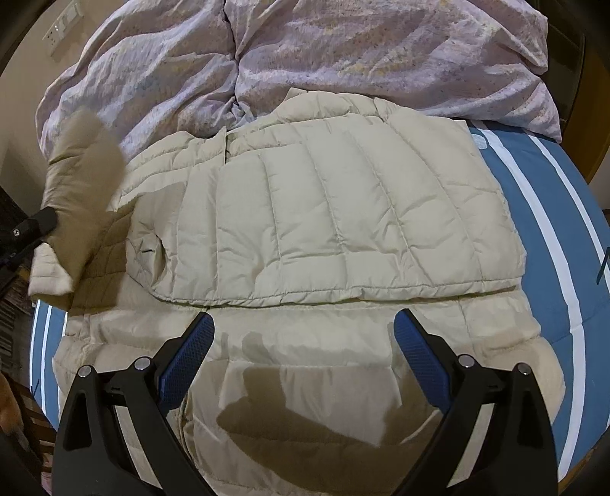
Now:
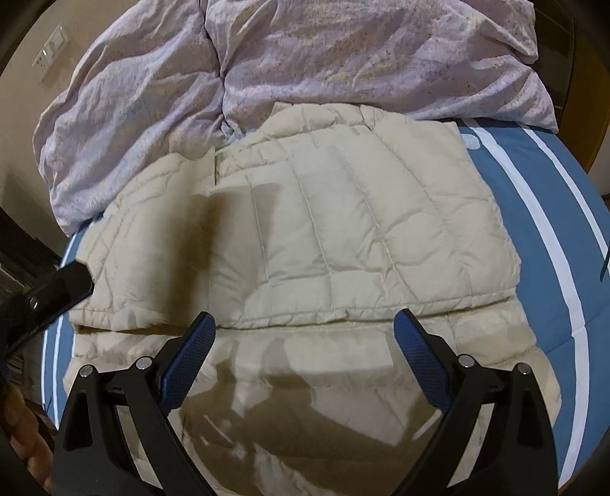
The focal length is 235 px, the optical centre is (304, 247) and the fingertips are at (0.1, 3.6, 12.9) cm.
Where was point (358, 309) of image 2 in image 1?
[374, 289]
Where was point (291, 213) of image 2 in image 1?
[305, 193]
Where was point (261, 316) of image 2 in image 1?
[273, 294]
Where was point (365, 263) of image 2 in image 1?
[380, 244]
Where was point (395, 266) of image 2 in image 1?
[410, 248]
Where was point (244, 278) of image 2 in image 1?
[255, 254]
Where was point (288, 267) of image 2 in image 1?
[301, 245]
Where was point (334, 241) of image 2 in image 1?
[350, 222]
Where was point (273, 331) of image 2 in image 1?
[285, 309]
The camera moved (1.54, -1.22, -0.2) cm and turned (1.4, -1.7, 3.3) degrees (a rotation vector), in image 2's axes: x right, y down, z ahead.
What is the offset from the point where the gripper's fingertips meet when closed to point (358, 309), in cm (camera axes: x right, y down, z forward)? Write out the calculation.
Same point in image 1: (374, 289)
Lens distortion: small
With the camera's turn undone = (374, 289) rotated by (-1.4, 1.7, -3.3) degrees = (385, 291)
Disparity in x = 385 - 358 = 27 px
Pixels from centre = 385 - 304 = 81 px
Depth = (focal length · move right - pixels from centre · move ahead) / disparity = (235 · 1.54 - 81 · (-0.2)) / 27 = (361.9 - (-16.2)) / 27 = 378.1 / 27 = 14.0 cm
Right of the camera ≈ 3.4 cm
Down from the camera ≈ 3.9 cm
Offset = (right, down, depth) - fingertips = (3.4, 3.9, 14.0) - (0.1, 3.6, 12.9) = (3.3, 0.3, 1.1) cm
Between the fingers? maybe
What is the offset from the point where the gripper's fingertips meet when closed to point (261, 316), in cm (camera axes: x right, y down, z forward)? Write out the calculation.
Same point in image 1: (273, 294)
Lens distortion: small
With the camera's turn undone = (273, 294) rotated by (-1.4, 1.7, -3.3) degrees = (283, 301)
Disparity in x = 283 - 261 = 22 px
Pixels from centre = 283 - 304 = -21 px
Depth = (focal length · move right - pixels from centre · move ahead) / disparity = (235 · 1.54 - (-21) · (-0.2)) / 22 = (361.9 - 4.2) / 22 = 357.7 / 22 = 16.3 cm
Right of the camera ≈ -3.1 cm
Down from the camera ≈ 5.1 cm
Offset = (right, down, depth) - fingertips = (-3.1, 5.1, 16.3) - (0.1, 3.6, 12.9) = (-3.2, 1.5, 3.4) cm
Between the fingers? no
